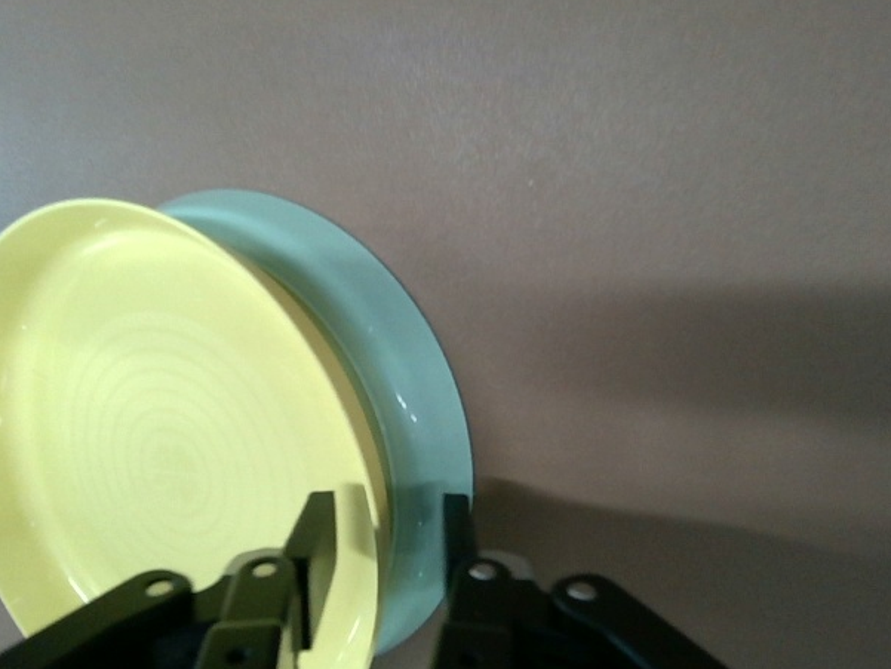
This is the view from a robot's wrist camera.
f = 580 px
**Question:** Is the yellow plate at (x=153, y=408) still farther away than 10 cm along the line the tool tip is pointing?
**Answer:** no

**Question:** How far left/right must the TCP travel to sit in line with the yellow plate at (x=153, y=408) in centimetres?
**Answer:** left 8.8 cm

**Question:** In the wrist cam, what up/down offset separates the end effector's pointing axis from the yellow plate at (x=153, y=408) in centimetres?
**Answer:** up 2.3 cm

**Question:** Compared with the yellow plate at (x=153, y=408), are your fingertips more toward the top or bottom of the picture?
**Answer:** bottom

